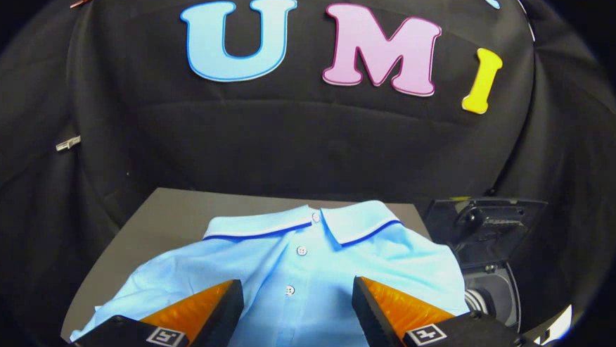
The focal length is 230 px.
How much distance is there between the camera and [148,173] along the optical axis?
72.5cm

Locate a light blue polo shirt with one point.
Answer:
[294,274]

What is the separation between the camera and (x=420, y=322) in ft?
0.256

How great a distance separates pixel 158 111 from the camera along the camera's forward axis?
0.596 metres

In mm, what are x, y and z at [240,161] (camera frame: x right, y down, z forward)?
(-223, -47, 744)

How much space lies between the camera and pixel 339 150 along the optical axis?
75.6 centimetres

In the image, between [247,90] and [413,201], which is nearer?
[247,90]

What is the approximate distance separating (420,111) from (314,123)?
36.1 centimetres

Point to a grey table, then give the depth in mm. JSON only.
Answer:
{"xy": [161, 211], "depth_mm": 269}

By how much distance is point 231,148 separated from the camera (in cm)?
71.3

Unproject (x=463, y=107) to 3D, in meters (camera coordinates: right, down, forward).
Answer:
(0.573, -0.287, 0.675)

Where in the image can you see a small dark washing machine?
(488, 239)

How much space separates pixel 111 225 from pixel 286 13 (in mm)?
1095

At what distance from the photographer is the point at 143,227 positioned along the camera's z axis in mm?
236

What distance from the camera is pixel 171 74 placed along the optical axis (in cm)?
53.7

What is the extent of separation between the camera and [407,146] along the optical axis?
759mm

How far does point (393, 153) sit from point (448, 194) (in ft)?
1.341

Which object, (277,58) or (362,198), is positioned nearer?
(277,58)

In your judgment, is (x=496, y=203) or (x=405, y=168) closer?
(x=496, y=203)

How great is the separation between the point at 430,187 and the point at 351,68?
2.063ft
